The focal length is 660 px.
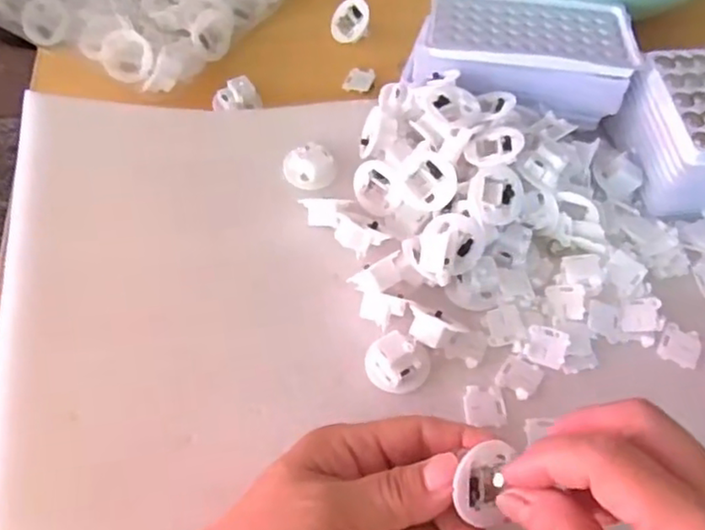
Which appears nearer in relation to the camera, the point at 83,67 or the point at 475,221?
the point at 475,221

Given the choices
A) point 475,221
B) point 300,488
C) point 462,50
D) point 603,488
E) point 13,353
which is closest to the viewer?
point 603,488

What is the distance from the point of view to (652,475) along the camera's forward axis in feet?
0.68

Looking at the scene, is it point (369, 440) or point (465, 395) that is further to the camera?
point (465, 395)

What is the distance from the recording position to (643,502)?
0.670 ft

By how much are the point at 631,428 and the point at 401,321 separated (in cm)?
13.7

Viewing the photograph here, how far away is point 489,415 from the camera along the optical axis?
0.33 m

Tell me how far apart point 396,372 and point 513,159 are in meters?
0.13

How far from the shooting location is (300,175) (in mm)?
403

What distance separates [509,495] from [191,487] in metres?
0.15

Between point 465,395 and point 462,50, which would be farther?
point 462,50

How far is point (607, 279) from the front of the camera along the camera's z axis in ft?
1.19

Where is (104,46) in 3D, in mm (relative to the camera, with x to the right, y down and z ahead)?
(-164, -144, 432)

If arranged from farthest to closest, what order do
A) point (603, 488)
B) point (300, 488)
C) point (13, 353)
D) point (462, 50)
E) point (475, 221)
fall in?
point (462, 50) → point (475, 221) → point (13, 353) → point (300, 488) → point (603, 488)

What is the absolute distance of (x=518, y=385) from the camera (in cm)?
33.6

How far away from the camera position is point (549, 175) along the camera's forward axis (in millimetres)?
363

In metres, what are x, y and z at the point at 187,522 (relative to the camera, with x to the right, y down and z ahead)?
(-0.076, 0.119, 0.303)

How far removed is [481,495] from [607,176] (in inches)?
8.87

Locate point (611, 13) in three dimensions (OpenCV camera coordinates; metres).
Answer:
(0.175, -0.169, 0.441)

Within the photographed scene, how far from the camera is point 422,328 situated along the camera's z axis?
0.33 m

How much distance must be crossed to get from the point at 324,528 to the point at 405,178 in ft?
0.65

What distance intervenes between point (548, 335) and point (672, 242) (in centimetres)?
9.8

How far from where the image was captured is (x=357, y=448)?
0.27m
